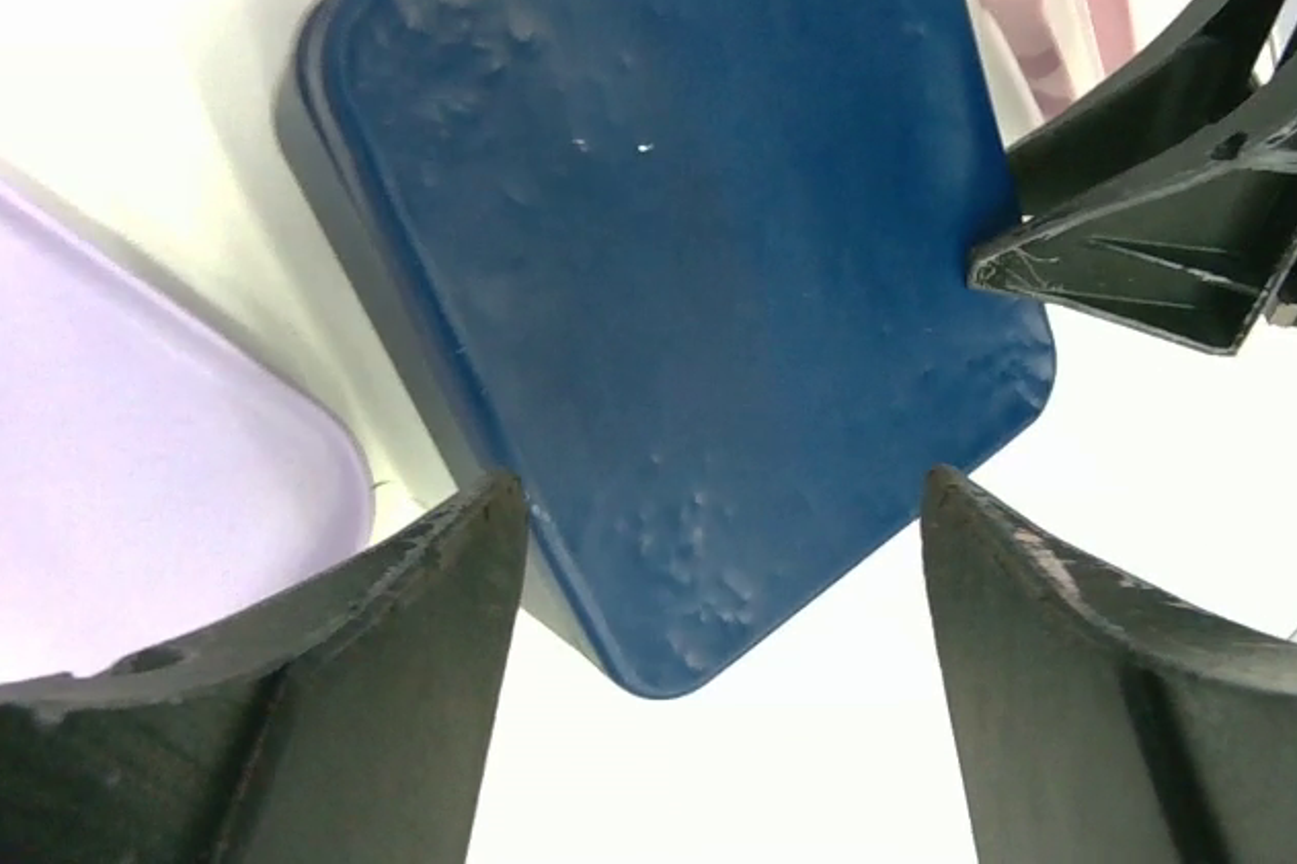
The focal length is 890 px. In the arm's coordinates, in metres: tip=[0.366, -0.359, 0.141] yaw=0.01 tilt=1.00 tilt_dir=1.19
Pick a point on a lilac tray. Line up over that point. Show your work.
Lilac tray: at (105, 485)
Spot straight below the gripper: (577, 456)
Error right in the picture ≈ -0.095 m
Error up in the picture ≈ -0.007 m
Picture right, in the arm's axes = (cos(yaw), sin(yaw)) = (cos(0.01), sin(0.01)) = (1.000, 0.010)
Picture up, in the arm's axes = (-sin(yaw), cos(yaw)) = (-0.010, 1.000)
Move = error right × picture right + error up × picture up = -0.095 × (1.000, 0.010) + (-0.007) × (-0.010, 1.000) = (-0.095, -0.008) m
New position = tip + move = (0.366, -0.359) + (-0.095, -0.008) = (0.271, -0.367) m
Length of the move = √((-0.095)² + (-0.008)²) = 0.095 m
Lined up before moving (within 0.02 m)? 0.095 ≥ 0.02, so no
